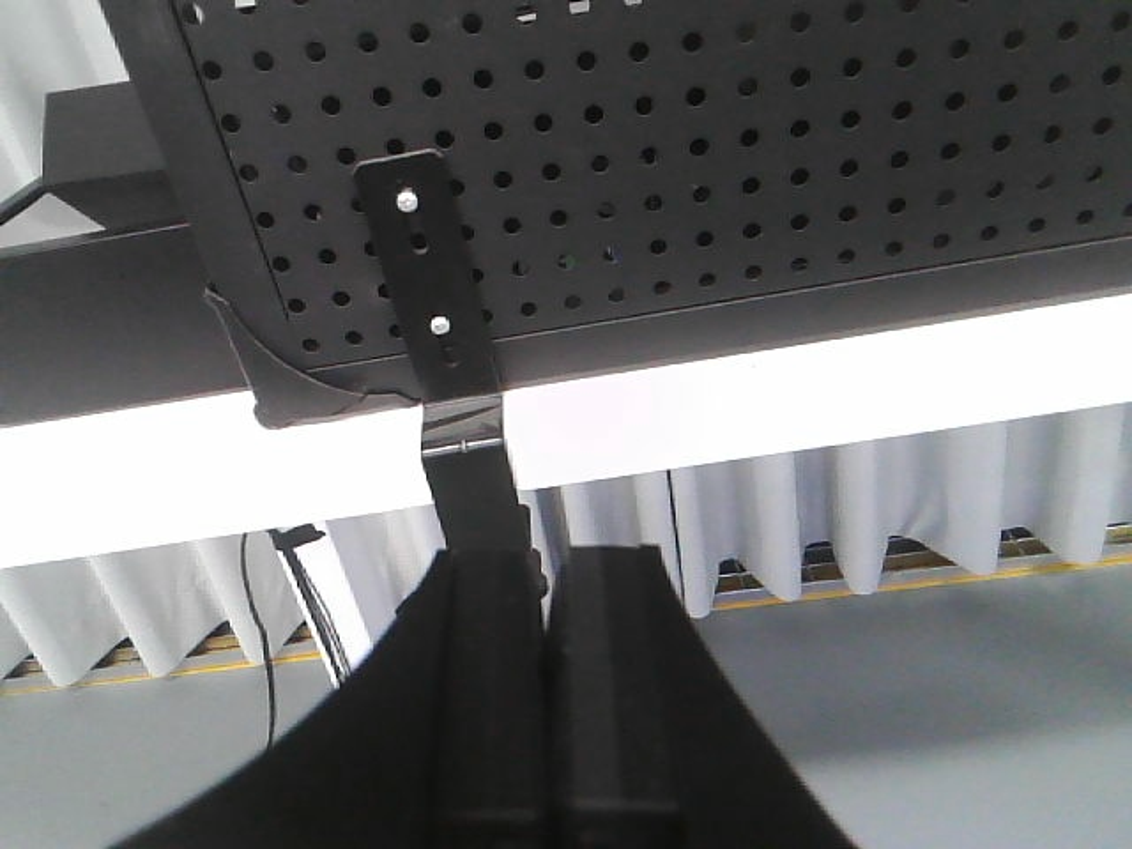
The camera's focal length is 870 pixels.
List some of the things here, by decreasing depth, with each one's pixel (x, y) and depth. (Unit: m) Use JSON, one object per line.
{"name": "white pleated curtain", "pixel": [165, 600], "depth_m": 1.337}
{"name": "white pleated curtain", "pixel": [1063, 478], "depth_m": 1.223}
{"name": "black perforated metal panel", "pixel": [609, 160], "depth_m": 0.288}

